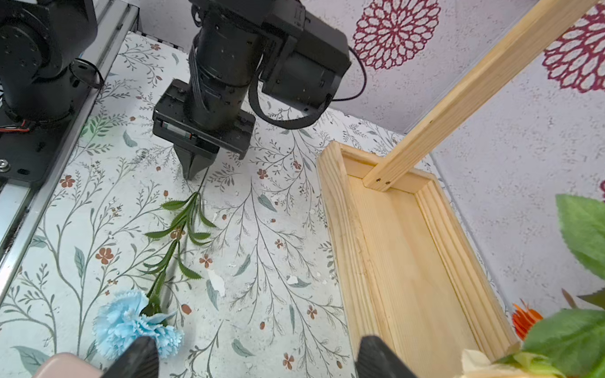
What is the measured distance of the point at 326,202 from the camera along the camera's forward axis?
0.48 m

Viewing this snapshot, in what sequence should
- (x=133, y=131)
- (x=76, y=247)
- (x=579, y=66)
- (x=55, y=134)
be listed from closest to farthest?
(x=76, y=247) < (x=55, y=134) < (x=133, y=131) < (x=579, y=66)

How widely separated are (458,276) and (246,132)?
0.41 metres

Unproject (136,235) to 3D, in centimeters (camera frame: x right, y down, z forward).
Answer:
(-18.2, 4.7, 30.4)

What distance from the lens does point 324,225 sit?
18.27 inches

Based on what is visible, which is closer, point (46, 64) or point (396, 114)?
point (46, 64)

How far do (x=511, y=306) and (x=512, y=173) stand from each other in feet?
0.78

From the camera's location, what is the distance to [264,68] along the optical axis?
256mm

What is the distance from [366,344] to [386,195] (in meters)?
0.51

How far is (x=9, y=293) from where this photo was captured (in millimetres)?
221

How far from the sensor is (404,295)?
0.46 m

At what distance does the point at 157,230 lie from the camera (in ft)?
1.05

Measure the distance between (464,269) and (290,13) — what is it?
0.46m

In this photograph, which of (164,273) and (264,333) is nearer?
(164,273)

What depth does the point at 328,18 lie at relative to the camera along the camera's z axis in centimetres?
61.6

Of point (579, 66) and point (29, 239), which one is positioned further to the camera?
point (579, 66)

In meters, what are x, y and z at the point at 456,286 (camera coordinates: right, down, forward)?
(0.241, 0.146, 0.525)

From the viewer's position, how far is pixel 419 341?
1.414ft

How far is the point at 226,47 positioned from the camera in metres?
0.23

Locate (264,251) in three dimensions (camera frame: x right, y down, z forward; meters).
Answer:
(-0.051, 0.075, 0.381)

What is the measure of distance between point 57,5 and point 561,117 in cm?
78.3

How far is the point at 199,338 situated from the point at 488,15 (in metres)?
0.77

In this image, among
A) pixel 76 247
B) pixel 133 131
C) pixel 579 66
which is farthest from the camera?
pixel 579 66
